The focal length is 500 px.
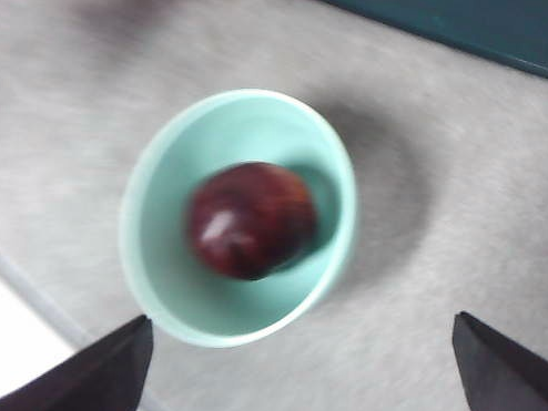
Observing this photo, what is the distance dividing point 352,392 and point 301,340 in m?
0.037

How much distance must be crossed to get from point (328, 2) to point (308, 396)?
22.3 cm

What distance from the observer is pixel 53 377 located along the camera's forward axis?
0.093 metres

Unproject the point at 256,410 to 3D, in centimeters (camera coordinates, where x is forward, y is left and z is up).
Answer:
(26.7, 0.9, -11.0)

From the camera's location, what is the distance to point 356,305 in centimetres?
25.5

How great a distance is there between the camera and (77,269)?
1.130 ft

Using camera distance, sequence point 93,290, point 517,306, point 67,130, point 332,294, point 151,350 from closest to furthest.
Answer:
point 151,350, point 517,306, point 332,294, point 93,290, point 67,130

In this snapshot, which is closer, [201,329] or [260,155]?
[201,329]

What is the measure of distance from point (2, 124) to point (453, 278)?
1.185 ft

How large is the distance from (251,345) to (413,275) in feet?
0.320

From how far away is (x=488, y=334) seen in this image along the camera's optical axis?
10.4 centimetres

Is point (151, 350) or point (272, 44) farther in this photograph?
point (272, 44)

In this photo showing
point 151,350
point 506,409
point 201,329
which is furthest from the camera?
point 201,329

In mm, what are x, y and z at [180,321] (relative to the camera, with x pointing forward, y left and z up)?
(247, 46, -57)

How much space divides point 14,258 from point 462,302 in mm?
309

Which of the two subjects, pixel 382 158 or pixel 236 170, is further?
pixel 382 158

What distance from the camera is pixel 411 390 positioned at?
234 mm

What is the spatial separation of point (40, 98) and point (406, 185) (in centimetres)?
29.4

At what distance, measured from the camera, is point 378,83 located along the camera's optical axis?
274mm

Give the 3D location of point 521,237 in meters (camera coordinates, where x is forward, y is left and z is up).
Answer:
(0.226, -0.115, -0.015)

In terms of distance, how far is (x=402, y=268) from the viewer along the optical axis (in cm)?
24.8

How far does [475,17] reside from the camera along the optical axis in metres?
0.253

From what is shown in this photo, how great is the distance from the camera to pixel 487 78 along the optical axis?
248 millimetres
